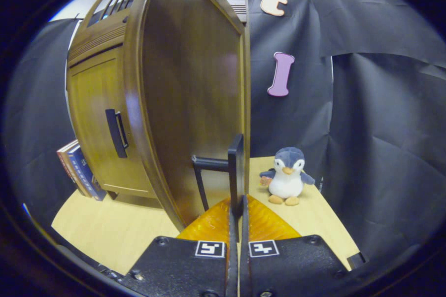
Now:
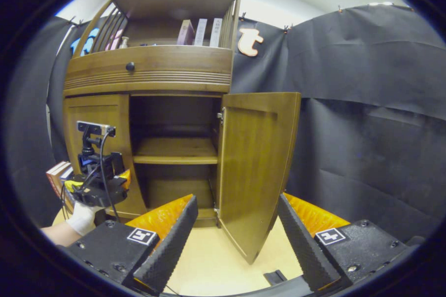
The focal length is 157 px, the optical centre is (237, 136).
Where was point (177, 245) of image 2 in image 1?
on the gripper
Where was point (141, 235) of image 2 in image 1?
on the gripper
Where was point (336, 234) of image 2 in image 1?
on the gripper
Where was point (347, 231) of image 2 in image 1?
on the gripper
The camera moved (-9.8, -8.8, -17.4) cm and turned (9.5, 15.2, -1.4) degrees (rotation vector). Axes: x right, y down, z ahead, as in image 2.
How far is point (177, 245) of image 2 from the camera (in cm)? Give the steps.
In image 1: it moves with the camera, so can't triangulate
Depth by eye ~ 7.8 cm
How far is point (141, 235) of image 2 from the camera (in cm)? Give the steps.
In image 1: it moves with the camera, so can't triangulate
Depth by eye ~ 6.2 cm
